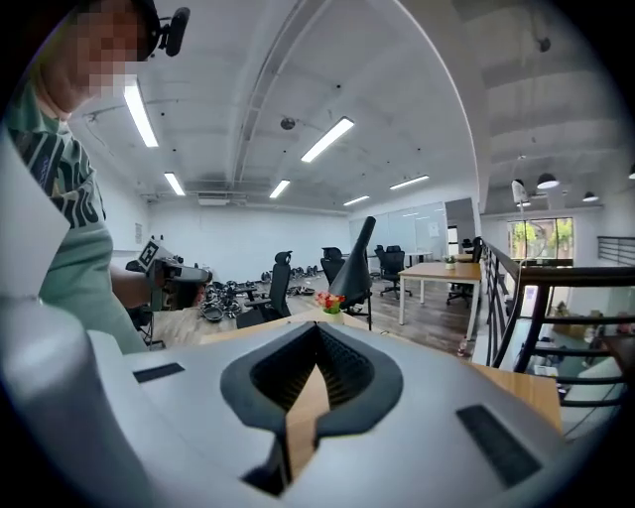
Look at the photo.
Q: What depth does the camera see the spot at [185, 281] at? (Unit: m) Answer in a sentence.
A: Its depth is about 0.25 m.
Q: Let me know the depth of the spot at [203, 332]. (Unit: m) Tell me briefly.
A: 1.83 m, roughly.
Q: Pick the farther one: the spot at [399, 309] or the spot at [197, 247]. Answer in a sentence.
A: The spot at [197, 247] is further away.
